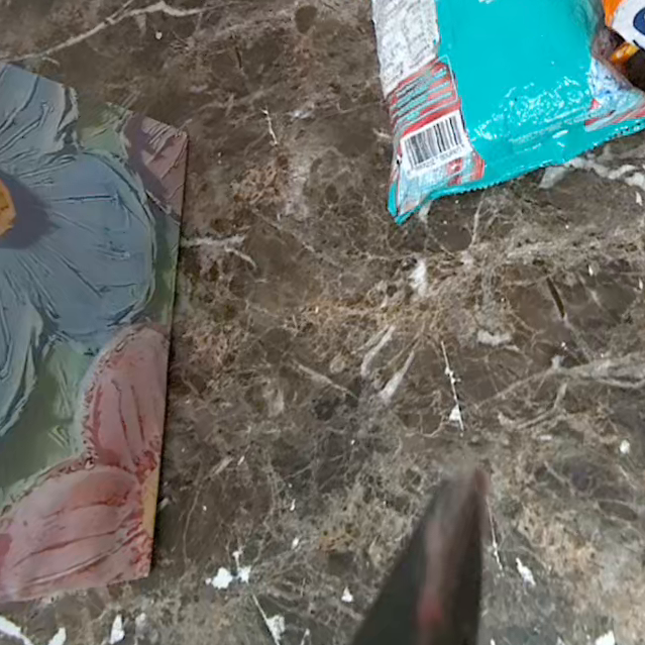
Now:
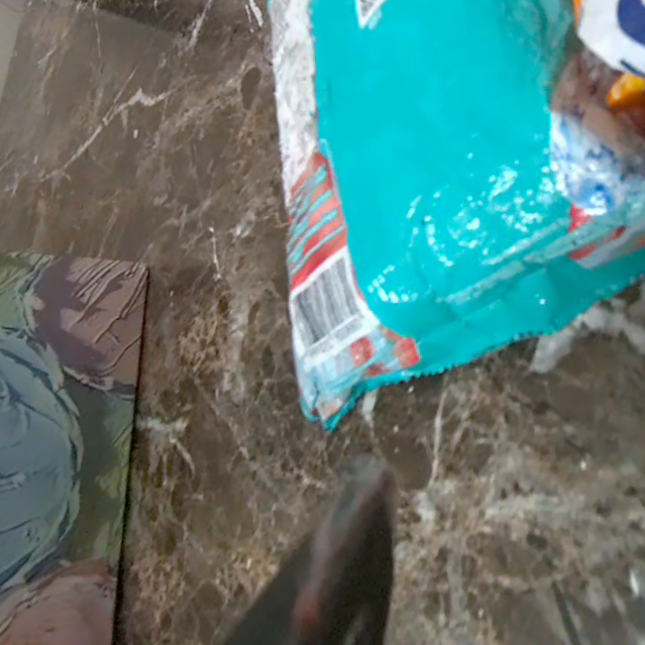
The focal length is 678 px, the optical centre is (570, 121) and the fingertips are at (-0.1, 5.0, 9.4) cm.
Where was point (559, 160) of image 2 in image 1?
[592, 78]
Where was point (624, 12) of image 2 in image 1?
[636, 22]
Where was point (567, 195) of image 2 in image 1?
[592, 93]
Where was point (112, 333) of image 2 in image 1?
[170, 175]
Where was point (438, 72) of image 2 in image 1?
[532, 31]
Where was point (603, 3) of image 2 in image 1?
[626, 16]
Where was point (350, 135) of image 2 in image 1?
[468, 55]
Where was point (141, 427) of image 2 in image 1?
[188, 245]
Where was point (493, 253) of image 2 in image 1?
[548, 117]
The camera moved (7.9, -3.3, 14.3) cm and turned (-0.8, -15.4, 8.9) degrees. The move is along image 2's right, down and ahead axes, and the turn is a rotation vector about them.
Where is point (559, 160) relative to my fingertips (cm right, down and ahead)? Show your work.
Same point in image 1: (592, 78)
Lens distortion: small
Without the rotation = (592, 78) rotated by (0.8, 15.4, -8.9) degrees = (772, 49)
Parallax in x = 772 - 559 = 213 px
Pixels from centre = 772 - 570 = 202 px
Depth = (focal length * move right - pixels from centre * move ahead) / parallax = (678 * 7.9 - 202 * 14.3) / 213 = (5356.2 - 2888.6) / 213 = 2467.6 / 213 = 11.6 cm
Right of the camera = (x - centre x) * depth / focal length = (559 - 570) * 11.6 / 678 = -0.2 cm
Down from the camera = (y - centre y) * depth / focal length = (160 - 121) * 11.6 / 678 = 0.7 cm
Offset = (right, down, depth) - fingertips = (-0.2, 0.7, 11.6) - (-0.1, 5.0, 9.4) = (-0.1, -4.3, 2.2) cm
Between the fingers? no
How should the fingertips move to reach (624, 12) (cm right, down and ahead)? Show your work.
Same point in image 1: (636, 22)
Lens distortion: small
Without the rotation = (636, 22) rotated by (0.8, 15.4, -8.9) degrees = (811, -19)
Parallax in x = 811 - 624 = 187 px
Pixels from centre = 811 - 570 = 241 px
Depth = (focal length * move right - pixels from centre * move ahead) / parallax = (678 * 7.9 - 241 * 14.3) / 187 = (5356.2 - 3446.3) / 187 = 1909.9 / 187 = 10.2 cm
Right of the camera = (x - centre x) * depth / focal length = (624 - 570) * 10.2 / 678 = 0.8 cm
Down from the camera = (y - centre y) * depth / focal length = (12 - 121) * 10.2 / 678 = -1.6 cm
Offset = (right, down, depth) - fingertips = (0.8, -1.6, 10.2) - (-0.1, 5.0, 9.4) = (0.9, -6.6, 0.8) cm
Between the fingers? no
